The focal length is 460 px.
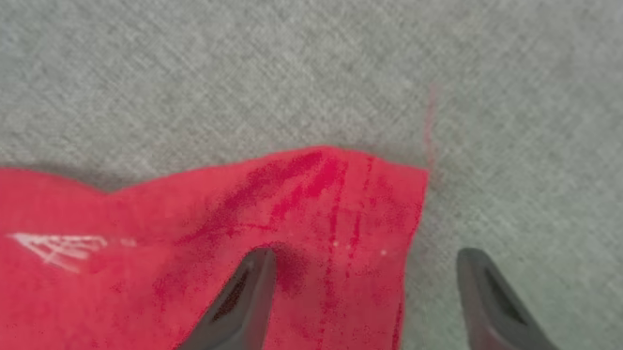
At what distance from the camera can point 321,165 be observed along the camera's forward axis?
0.352 ft

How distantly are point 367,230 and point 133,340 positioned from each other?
0.062m

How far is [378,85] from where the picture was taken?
11.0 cm

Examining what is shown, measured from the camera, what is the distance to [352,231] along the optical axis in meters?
0.105

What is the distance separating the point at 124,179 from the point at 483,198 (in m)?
0.086

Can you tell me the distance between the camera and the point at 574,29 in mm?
110

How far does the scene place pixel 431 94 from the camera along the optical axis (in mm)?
110

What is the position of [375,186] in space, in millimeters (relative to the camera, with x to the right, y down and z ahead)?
(15, 3, 105)

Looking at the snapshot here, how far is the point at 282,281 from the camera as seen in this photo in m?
0.109

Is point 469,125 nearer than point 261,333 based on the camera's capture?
No

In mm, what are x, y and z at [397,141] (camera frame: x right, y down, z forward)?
(21, -8, 110)

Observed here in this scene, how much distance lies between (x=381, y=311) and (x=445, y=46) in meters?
0.065

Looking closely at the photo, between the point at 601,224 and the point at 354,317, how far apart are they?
0.226 feet

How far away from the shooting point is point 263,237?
0.108 m

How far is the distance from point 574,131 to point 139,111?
0.104 metres

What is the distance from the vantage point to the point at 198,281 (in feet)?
0.358

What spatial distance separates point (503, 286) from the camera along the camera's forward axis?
0.087 m

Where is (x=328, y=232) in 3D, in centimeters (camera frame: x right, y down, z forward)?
(0.4, 1.3, 10.6)

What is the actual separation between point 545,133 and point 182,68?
8.7 cm

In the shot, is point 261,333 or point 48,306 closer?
point 261,333

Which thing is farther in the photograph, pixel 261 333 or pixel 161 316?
pixel 161 316
